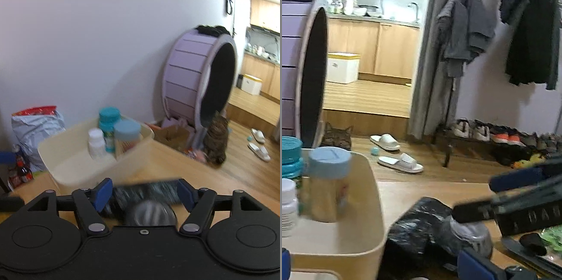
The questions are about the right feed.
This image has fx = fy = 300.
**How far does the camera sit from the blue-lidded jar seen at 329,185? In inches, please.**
Its depth is about 12.6 in.

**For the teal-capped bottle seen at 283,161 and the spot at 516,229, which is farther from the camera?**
I think the teal-capped bottle seen at 283,161.

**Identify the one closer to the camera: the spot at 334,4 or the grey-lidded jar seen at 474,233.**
The grey-lidded jar seen at 474,233 is closer.

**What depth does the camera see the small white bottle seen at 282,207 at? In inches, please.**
Looks like 11.1 in.

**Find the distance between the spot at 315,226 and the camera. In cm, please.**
32.3 cm or so.

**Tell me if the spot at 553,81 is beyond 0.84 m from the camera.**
yes

